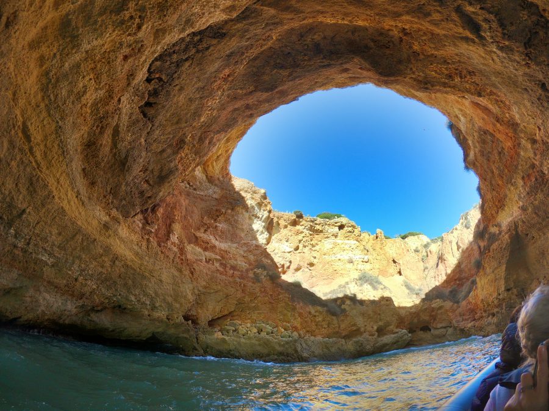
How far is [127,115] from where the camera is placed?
19.9 ft

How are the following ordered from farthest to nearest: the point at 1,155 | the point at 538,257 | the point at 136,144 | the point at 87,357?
the point at 538,257
the point at 136,144
the point at 87,357
the point at 1,155

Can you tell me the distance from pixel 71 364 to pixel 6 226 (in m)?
2.42

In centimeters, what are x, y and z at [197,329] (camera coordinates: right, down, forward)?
(-223, 361, 939)

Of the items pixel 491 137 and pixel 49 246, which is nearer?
pixel 49 246

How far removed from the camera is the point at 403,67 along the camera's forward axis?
7008 mm

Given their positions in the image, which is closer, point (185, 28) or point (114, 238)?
point (185, 28)

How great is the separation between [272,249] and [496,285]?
1020 centimetres

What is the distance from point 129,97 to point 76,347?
4.80 m

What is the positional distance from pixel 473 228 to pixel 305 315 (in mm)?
9529

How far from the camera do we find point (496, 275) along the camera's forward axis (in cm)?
1048

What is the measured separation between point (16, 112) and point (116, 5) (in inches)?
78.6

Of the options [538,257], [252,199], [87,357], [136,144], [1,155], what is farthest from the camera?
[252,199]

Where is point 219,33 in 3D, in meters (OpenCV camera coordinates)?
(-0.98, -3.04, 5.70)

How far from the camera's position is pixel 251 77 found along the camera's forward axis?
24.9ft

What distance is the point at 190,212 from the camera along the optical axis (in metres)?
11.8

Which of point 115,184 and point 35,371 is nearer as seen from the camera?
point 35,371

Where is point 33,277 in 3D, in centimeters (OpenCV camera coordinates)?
(-435, 131, 582)

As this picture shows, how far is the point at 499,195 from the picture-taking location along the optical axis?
32.4 ft

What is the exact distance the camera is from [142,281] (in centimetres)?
780

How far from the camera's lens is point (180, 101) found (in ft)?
21.9

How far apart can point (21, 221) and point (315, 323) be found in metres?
9.76

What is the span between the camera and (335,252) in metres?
17.9
